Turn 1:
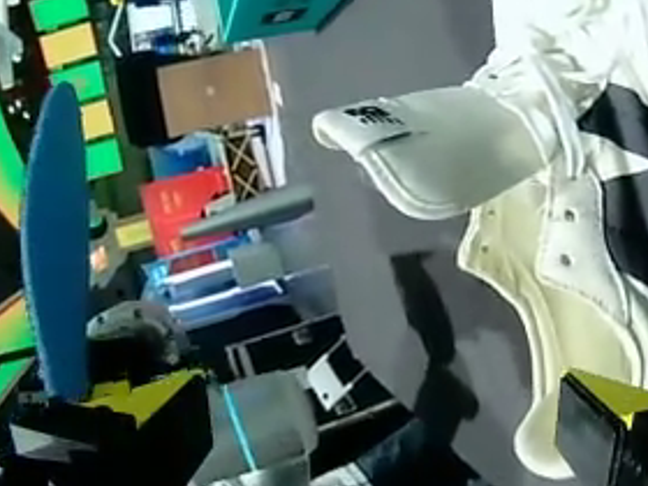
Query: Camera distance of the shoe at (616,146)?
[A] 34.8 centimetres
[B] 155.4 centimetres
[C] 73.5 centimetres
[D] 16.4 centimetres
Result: [D] 16.4 centimetres
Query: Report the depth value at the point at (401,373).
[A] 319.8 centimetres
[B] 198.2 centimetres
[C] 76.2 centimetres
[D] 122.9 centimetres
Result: [C] 76.2 centimetres
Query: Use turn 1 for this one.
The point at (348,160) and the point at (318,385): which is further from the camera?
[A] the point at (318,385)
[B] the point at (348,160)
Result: [A] the point at (318,385)
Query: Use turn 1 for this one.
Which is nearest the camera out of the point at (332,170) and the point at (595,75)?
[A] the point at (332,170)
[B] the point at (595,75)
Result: [B] the point at (595,75)
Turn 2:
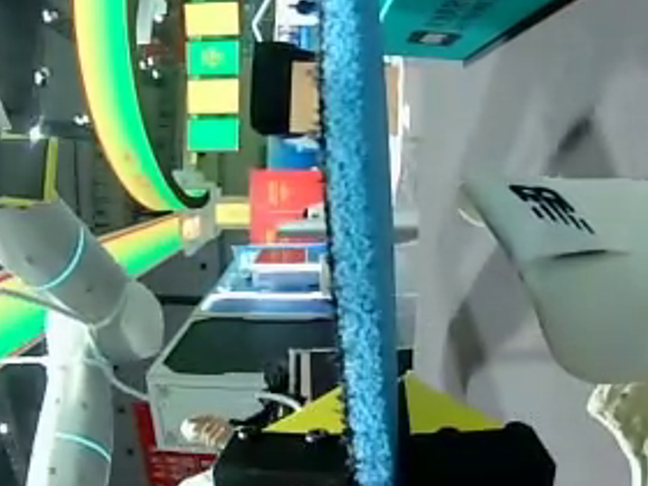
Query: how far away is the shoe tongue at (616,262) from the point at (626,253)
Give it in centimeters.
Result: 0.5 centimetres
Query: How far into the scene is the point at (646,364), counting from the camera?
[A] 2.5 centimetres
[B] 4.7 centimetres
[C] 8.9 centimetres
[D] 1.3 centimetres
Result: [C] 8.9 centimetres
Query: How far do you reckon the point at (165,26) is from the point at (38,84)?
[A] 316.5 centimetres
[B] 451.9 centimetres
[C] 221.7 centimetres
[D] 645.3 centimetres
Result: [C] 221.7 centimetres
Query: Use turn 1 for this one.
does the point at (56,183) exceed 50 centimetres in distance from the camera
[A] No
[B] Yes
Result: [A] No
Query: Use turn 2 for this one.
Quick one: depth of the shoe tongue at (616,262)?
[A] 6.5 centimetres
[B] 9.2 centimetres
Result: [B] 9.2 centimetres
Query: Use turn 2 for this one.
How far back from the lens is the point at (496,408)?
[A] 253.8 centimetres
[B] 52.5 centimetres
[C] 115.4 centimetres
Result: [B] 52.5 centimetres
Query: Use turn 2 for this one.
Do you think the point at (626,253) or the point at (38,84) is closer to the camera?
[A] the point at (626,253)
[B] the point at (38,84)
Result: [A] the point at (626,253)
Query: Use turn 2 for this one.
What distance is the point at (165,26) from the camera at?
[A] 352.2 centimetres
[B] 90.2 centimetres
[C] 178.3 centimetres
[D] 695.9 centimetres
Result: [D] 695.9 centimetres
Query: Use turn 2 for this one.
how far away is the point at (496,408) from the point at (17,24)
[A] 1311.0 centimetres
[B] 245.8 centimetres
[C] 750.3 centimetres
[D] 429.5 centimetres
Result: [C] 750.3 centimetres
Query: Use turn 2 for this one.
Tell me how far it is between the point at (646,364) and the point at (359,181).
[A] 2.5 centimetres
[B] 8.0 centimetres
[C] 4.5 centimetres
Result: [B] 8.0 centimetres
